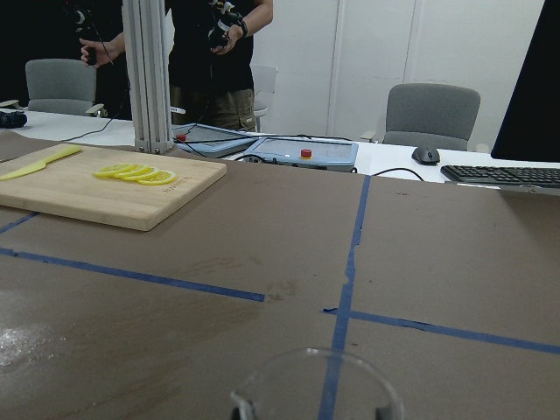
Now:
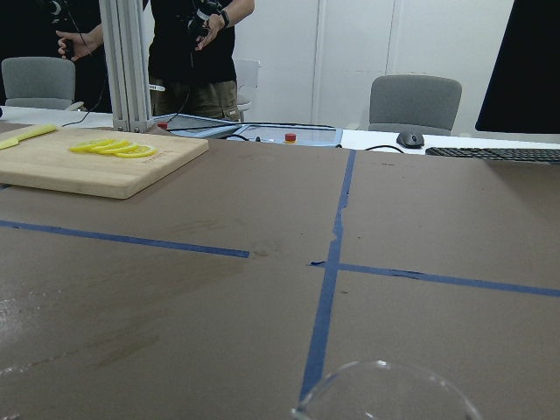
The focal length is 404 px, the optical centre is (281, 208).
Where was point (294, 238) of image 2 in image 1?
[307, 280]
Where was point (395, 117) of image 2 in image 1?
[412, 126]
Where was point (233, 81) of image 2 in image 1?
[250, 89]
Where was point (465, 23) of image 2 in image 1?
[485, 31]
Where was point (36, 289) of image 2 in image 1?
[66, 332]
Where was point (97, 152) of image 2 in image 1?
[120, 179]
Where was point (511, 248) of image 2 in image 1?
[519, 297]
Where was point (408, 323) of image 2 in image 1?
[414, 381]
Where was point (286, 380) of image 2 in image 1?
out of view
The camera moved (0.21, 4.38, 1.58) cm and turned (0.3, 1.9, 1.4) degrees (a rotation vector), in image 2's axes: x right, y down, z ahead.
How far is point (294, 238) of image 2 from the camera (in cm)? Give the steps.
Same point in image 1: (307, 280)
Lens distortion: small
Without the rotation = (307, 280) rotated by (-0.3, -1.9, -1.4) degrees = (295, 282)
Parallax in y = 282 - 238 = 44 px
Pixels from centre = 282 - 208 = 74 px
Depth = (focal length * move down - pixels from centre * move ahead) / parallax = (404 * 4.38 - 74 * 1.58) / 44 = (1769.52 - 116.92) / 44 = 1652.6 / 44 = 37.6 cm
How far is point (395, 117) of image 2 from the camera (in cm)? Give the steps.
Same point in image 1: (412, 126)
Lens distortion: small
Without the rotation = (412, 126) rotated by (-0.3, -1.9, -1.4) degrees = (395, 126)
Parallax in y = 126 - 117 = 9 px, too small to triangulate
Estimated depth ≈ 211.6 cm
